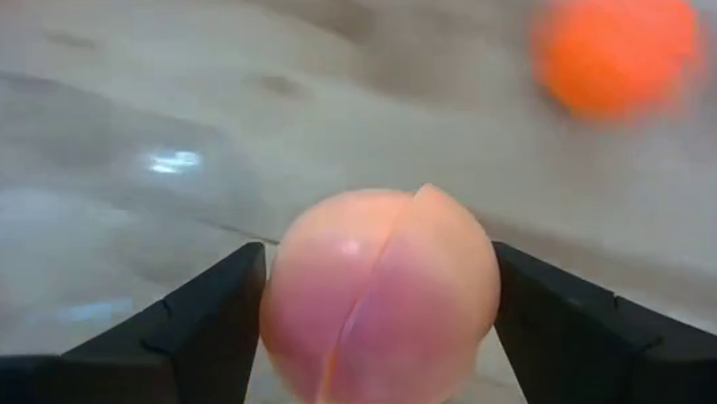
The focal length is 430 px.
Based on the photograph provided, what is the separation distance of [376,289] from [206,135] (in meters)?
0.20

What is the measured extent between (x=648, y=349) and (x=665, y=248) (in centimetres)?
15.5

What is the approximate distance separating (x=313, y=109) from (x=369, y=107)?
0.03 metres

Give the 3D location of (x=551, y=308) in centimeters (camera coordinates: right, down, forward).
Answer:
(3.6, 2.0, 8.3)

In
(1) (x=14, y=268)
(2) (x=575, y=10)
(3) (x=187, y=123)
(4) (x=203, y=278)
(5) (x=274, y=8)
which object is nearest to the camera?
(4) (x=203, y=278)

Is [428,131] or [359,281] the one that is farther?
[428,131]

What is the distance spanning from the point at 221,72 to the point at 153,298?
0.14 meters

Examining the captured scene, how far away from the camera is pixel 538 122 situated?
0.649ft

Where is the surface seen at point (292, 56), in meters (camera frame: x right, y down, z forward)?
(-0.035, -0.077, 0.229)

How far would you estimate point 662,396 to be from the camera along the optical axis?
6.0 centimetres

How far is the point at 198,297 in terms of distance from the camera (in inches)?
2.92

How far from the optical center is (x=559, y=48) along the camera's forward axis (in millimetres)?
176

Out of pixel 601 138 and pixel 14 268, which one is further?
pixel 14 268

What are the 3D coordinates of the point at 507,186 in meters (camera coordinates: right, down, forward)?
(0.069, -0.007, 0.204)

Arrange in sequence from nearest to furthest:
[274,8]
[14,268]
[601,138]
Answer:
[601,138] → [274,8] → [14,268]

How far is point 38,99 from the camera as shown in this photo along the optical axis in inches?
11.18

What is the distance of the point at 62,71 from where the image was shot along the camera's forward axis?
0.905 feet

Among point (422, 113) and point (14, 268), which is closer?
point (422, 113)

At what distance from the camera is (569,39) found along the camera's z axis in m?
0.17

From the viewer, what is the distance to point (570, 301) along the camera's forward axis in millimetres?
77

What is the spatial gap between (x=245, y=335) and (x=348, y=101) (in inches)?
6.25

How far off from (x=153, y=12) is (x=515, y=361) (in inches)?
10.46

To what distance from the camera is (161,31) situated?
25.1 centimetres
